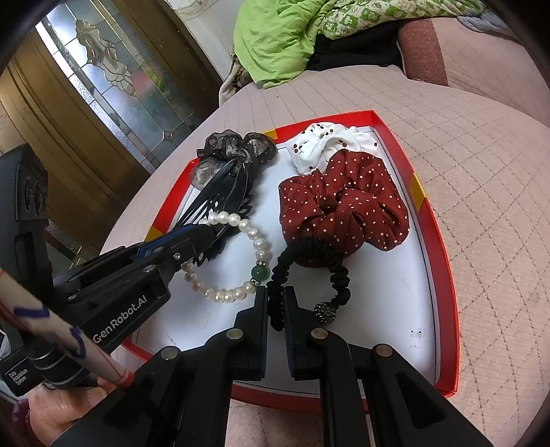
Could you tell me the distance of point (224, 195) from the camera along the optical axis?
17.0 centimetres

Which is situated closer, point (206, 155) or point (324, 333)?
point (324, 333)

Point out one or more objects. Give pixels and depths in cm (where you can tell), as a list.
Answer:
- dark red dotted scrunchie (343, 202): 12.0 cm
- black hair tie (308, 247)
- glass-panelled door (112, 79)
- pearl bracelet (255, 237)

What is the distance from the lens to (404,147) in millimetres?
177

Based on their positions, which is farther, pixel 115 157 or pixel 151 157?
pixel 151 157

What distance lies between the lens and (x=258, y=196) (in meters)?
0.203

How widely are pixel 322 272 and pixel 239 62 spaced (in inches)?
28.54

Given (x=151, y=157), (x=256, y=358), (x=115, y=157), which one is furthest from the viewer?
(x=151, y=157)

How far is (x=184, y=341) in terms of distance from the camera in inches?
5.73

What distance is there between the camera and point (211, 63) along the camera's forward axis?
0.747 m

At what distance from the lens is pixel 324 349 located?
65mm

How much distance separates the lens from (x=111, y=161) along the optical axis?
1.990ft

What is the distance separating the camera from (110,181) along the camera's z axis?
62.6 centimetres

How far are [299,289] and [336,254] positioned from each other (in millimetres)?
33

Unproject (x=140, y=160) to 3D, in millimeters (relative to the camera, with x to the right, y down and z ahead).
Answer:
(-538, -311, 710)

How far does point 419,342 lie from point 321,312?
2.47 inches

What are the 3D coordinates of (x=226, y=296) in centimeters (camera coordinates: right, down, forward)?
(-3.2, 4.4, 14.6)

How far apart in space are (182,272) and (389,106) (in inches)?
13.79
